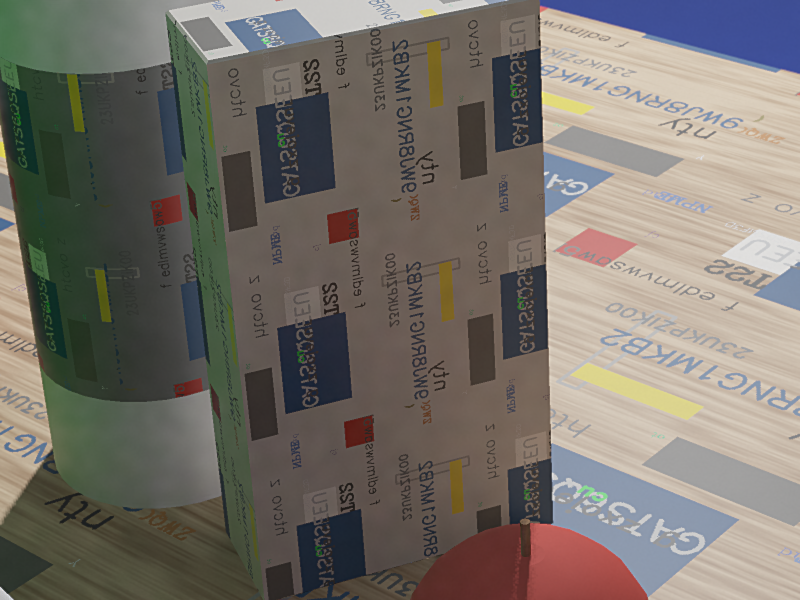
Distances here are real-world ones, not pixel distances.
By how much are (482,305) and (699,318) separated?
0.563 feet

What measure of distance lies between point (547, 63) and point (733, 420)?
0.300 meters

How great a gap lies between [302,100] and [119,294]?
111 mm

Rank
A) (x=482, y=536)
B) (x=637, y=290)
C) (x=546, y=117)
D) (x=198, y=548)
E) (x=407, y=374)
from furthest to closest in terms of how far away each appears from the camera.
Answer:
(x=546, y=117) > (x=637, y=290) > (x=198, y=548) > (x=407, y=374) > (x=482, y=536)

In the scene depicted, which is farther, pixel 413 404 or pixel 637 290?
pixel 637 290

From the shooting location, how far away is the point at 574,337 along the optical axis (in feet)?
2.530

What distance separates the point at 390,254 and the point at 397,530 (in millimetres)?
93

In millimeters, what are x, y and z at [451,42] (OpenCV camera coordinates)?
(14, -69, 585)

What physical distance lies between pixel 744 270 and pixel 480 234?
21.7cm

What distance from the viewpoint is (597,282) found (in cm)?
80.4

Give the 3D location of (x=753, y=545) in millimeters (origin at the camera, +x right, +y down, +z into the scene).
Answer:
(106, 74, 660)

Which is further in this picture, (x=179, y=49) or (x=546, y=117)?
(x=546, y=117)

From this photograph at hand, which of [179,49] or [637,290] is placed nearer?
[179,49]

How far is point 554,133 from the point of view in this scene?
3.004 ft

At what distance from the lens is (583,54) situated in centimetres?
98.5

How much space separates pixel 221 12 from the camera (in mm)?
590

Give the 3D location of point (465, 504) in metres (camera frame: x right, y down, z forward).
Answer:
(0.020, 0.061, 0.658)

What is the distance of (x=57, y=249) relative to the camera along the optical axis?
2.149 feet

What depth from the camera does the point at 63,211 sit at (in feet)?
2.120

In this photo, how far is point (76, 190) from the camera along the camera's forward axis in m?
0.640

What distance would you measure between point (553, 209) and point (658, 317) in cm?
9.3

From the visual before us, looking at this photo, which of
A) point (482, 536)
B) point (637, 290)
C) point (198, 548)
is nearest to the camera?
point (482, 536)

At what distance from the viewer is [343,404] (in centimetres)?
62.5
